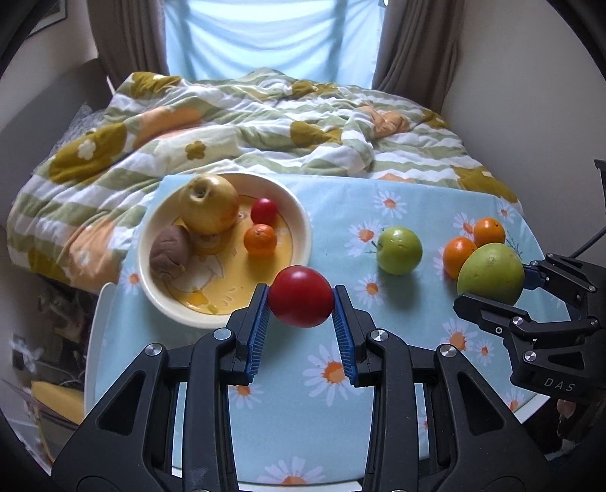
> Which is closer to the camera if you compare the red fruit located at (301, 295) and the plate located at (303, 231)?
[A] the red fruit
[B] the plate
[A] the red fruit
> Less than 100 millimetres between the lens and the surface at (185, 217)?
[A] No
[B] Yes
[A] No
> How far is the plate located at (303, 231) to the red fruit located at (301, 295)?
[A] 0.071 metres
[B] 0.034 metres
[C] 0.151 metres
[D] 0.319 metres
[C] 0.151 metres
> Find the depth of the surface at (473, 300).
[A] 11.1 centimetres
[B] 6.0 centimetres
[A] 11.1 centimetres
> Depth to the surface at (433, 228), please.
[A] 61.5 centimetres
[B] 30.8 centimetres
[B] 30.8 centimetres
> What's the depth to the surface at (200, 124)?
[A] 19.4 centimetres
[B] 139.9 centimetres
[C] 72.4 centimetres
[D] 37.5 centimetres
[C] 72.4 centimetres
